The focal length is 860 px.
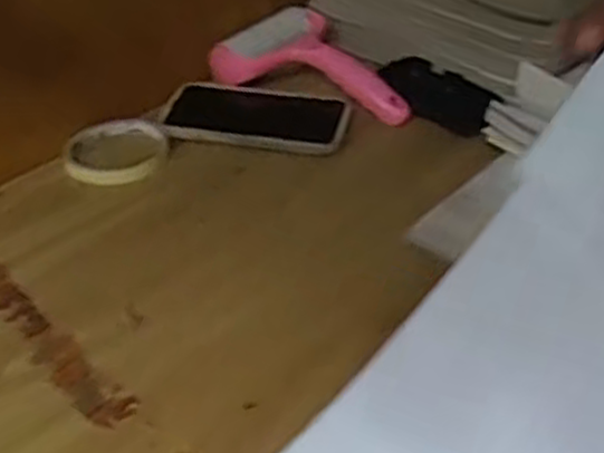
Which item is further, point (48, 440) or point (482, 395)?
point (48, 440)

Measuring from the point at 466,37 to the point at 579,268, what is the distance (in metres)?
0.420

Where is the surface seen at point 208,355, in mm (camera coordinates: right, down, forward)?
(-61, 84, 556)

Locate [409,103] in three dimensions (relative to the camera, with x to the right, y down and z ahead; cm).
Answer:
(9.4, -10.9, 76.4)

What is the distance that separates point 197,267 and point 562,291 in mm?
299

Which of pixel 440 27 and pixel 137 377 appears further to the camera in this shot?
pixel 440 27

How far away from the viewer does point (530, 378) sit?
389 millimetres

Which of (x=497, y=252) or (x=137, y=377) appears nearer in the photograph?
(x=497, y=252)

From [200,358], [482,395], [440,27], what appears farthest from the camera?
[440,27]

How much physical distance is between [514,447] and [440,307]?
0.075m

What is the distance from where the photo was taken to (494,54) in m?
0.749

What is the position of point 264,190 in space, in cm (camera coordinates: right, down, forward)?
(-3.0, -2.9, 68.2)

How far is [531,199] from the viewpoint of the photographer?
1.312ft

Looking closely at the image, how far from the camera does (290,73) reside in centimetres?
77.9

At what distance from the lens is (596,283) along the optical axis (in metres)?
0.373

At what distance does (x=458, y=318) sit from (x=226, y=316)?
0.675 feet

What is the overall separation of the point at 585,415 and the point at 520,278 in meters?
0.067

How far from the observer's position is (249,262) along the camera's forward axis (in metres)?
0.618

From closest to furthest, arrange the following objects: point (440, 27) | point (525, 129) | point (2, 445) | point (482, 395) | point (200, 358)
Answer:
point (482, 395) < point (2, 445) < point (200, 358) < point (525, 129) < point (440, 27)

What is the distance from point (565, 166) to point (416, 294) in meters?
0.207

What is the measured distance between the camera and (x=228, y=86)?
0.785 meters

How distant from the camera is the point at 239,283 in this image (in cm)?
60.0

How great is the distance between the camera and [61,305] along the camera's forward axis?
1.919 feet
